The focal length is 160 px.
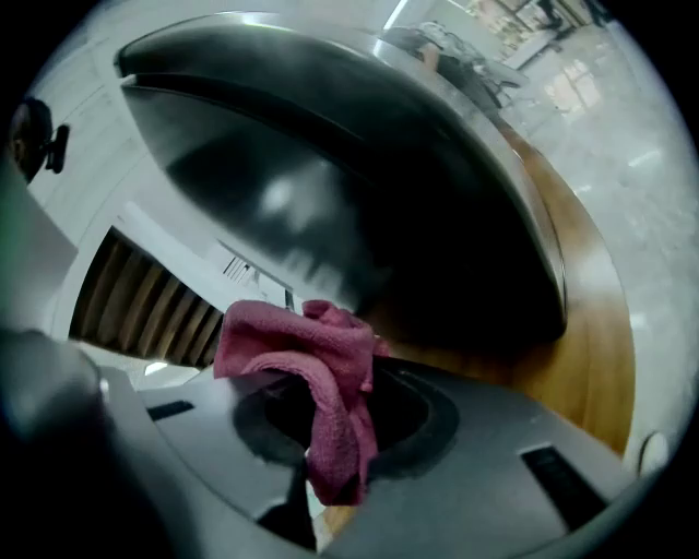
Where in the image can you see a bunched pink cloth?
(317,359)

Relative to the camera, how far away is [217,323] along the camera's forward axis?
7.065 ft

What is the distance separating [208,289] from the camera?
890 mm
